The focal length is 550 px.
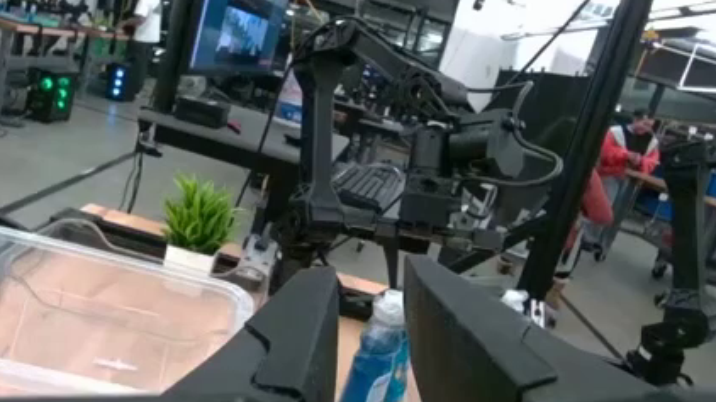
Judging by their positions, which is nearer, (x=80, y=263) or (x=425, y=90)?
(x=80, y=263)

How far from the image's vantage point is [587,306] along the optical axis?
159.73 inches

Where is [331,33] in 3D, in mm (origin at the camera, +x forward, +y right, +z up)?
(766, -38, 237)

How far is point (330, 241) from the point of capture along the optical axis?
2.748 feet

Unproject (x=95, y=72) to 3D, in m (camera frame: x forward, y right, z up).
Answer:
(5.671, -2.845, 1.397)

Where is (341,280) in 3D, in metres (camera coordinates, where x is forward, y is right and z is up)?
(0.963, -0.031, -0.138)

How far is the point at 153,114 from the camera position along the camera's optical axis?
4.204 ft

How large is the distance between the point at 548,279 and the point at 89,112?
5681mm

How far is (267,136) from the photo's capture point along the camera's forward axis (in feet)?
4.44

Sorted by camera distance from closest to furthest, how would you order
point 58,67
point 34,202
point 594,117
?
point 594,117
point 34,202
point 58,67

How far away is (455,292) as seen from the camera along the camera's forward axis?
8.9cm

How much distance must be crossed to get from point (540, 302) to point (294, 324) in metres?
0.85

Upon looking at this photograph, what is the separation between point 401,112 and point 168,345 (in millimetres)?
380

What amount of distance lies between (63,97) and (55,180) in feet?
5.66

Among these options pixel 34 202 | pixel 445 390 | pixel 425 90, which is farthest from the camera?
pixel 34 202

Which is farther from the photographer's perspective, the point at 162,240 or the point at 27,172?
the point at 27,172

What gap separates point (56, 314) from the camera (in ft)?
1.57

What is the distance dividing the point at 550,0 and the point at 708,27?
147.0 cm

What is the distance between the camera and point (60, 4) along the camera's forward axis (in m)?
4.83

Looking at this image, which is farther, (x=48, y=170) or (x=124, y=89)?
(x=124, y=89)

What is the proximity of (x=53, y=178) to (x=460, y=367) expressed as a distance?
406.2 centimetres

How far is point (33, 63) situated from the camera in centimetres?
461.7

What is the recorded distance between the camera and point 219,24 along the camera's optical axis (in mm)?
1277
